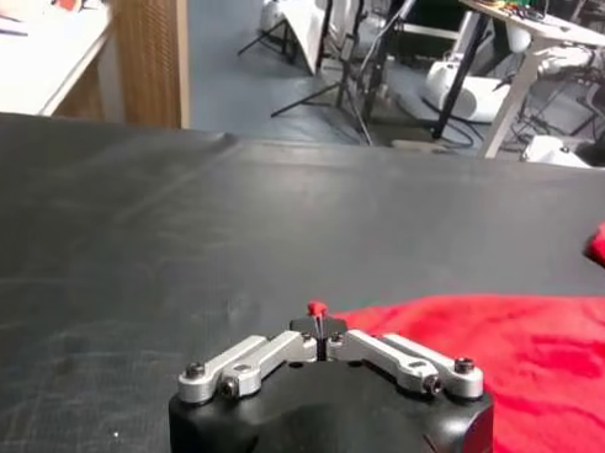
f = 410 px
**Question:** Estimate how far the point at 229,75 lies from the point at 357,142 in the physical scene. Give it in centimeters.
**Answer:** 104.9

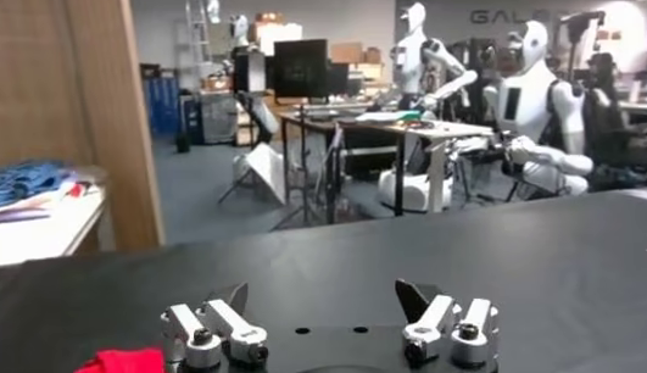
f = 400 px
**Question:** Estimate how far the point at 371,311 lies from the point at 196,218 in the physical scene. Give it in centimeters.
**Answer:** 283.2

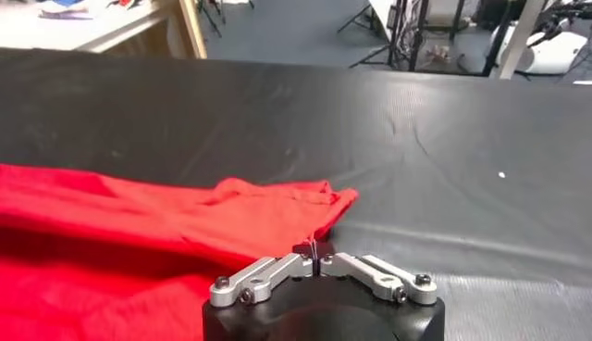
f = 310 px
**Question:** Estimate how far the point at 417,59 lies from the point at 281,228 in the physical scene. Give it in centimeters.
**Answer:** 257.7

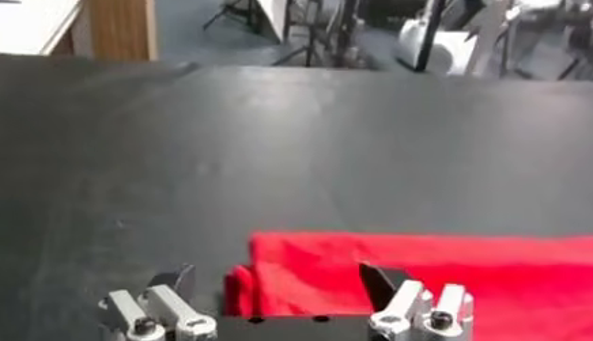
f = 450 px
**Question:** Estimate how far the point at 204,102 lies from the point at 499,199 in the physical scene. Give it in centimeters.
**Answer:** 29.6

